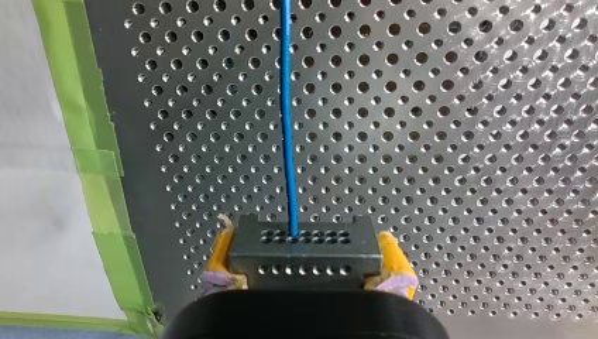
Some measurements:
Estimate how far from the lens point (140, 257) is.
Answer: 17.0 inches
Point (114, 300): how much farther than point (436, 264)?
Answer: 2.9 inches
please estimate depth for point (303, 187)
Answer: 14.5 inches
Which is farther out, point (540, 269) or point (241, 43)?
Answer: Point (540, 269)
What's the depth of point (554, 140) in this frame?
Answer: 12.7 inches
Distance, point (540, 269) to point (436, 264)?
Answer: 3.6 inches
